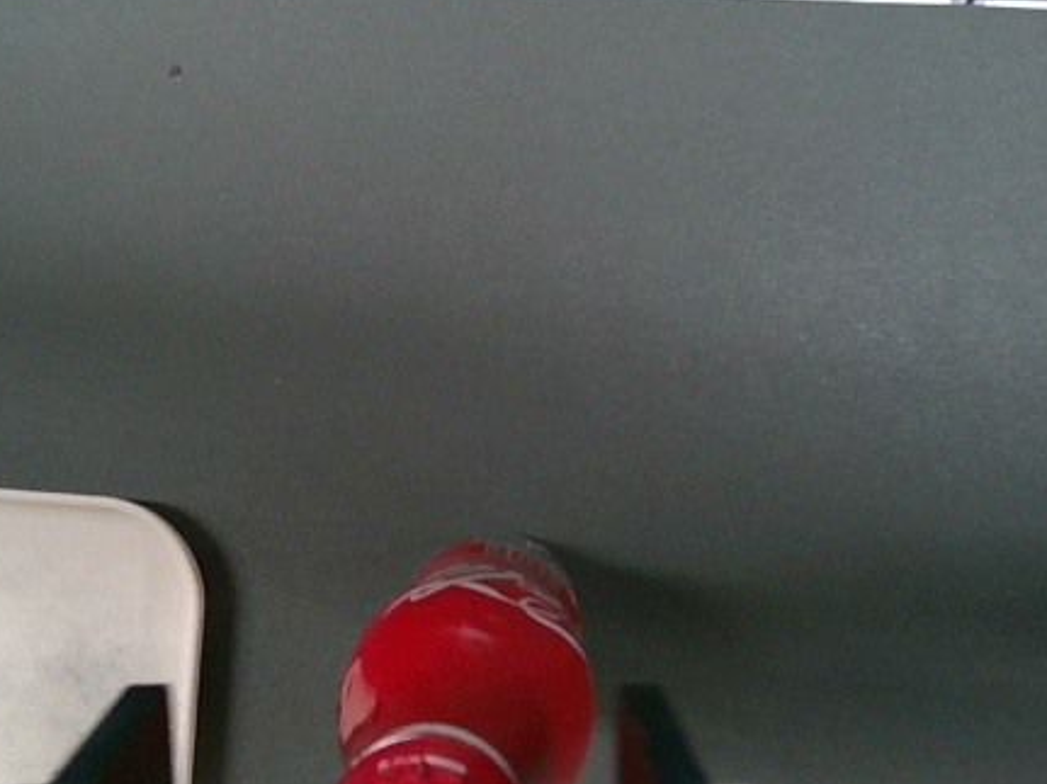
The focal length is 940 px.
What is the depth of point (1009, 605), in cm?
28.3
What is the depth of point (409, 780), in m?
0.115
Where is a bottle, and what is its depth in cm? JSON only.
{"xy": [465, 700], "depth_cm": 15.0}
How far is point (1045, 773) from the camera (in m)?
0.279
